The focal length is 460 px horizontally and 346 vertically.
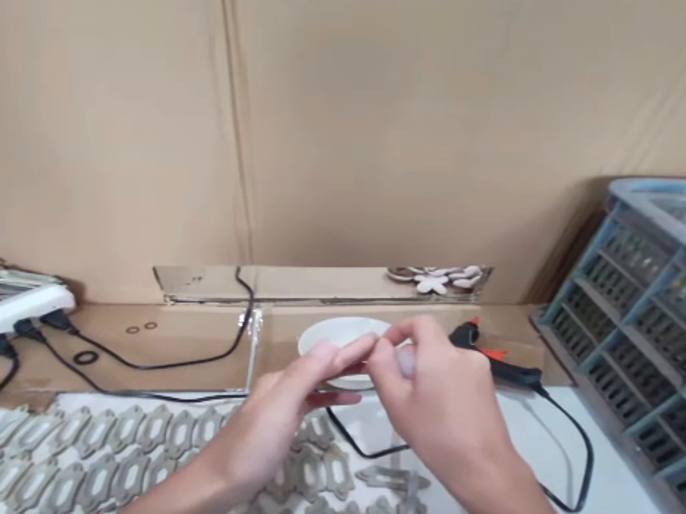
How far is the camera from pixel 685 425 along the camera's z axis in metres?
0.358

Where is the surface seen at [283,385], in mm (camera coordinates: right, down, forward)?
(-29, 83, 215)

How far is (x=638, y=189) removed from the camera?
0.475m

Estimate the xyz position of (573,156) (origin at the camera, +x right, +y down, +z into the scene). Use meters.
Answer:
(0.230, -0.130, 0.494)

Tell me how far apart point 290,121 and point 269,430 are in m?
0.363

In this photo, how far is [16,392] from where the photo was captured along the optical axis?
0.427 meters

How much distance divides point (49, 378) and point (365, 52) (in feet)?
1.628

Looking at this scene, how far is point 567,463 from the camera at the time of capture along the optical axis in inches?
15.52

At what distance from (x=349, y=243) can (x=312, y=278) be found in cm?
15.9

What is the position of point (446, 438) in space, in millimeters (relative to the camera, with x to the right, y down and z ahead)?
(53, 122, 218)

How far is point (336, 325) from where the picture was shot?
500 mm

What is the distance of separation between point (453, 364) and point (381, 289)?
16.55 inches

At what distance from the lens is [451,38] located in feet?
1.359

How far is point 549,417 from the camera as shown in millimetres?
443

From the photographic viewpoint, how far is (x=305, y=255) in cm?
55.8

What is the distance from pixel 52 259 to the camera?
533mm

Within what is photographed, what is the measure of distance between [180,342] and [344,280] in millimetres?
267
